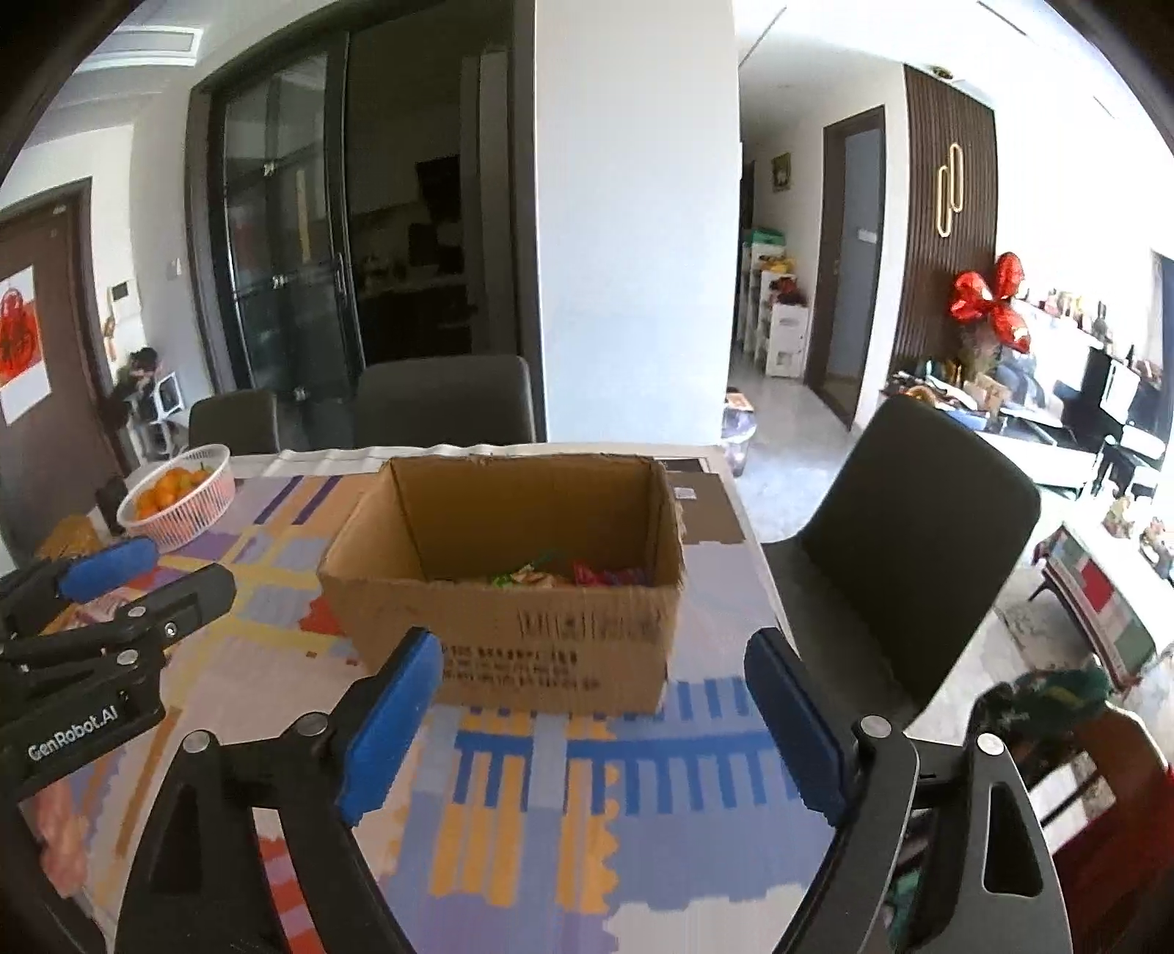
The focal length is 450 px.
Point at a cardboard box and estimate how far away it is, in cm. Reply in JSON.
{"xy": [417, 555], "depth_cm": 42.5}
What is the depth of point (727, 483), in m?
0.615
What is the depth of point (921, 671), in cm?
51.1
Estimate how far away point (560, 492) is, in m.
0.376
